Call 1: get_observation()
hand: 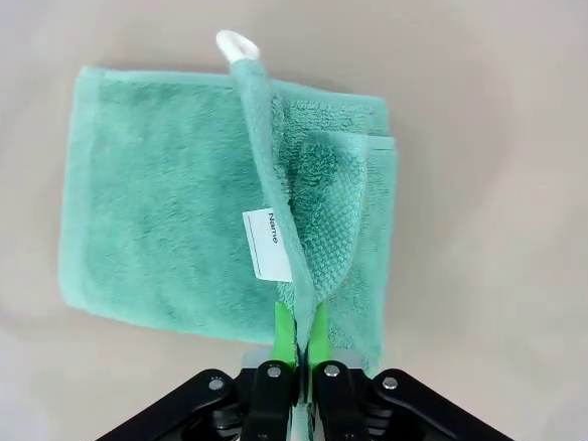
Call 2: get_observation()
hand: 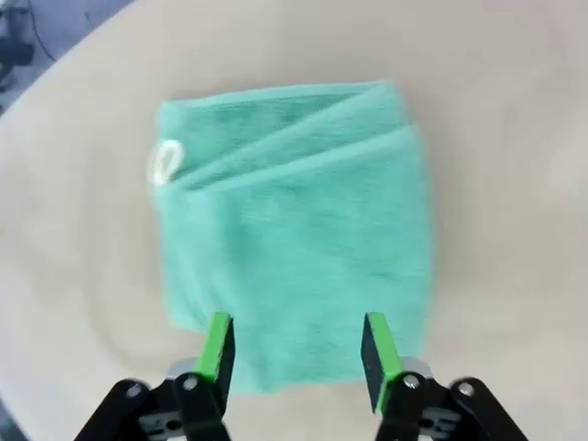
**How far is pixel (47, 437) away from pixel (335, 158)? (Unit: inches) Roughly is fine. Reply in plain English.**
The actual distance between pixel (47, 437) and pixel (335, 158) is close to 25 inches.

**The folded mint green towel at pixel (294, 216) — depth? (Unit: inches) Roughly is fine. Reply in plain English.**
Measured from the camera, the folded mint green towel at pixel (294, 216) is 9 inches away.

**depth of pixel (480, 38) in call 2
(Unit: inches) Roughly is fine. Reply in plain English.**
From where the picture was taken, pixel (480, 38) in call 2 is about 8 inches away.

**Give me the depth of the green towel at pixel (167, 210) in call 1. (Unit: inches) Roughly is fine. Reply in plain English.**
The estimated depth of the green towel at pixel (167, 210) in call 1 from the camera is 9 inches.

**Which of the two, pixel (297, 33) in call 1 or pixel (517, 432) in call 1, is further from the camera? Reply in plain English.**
Comparing pixel (517, 432) in call 1 and pixel (297, 33) in call 1, the more distant object is pixel (517, 432) in call 1.

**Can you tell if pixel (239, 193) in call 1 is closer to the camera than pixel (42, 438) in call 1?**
Yes

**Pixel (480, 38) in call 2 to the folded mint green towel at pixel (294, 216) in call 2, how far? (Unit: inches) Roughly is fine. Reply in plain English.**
The segment joining pixel (480, 38) in call 2 and the folded mint green towel at pixel (294, 216) in call 2 has a length of 7 inches.

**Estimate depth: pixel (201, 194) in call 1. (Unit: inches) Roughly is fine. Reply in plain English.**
Pixel (201, 194) in call 1 is at a depth of 9 inches.

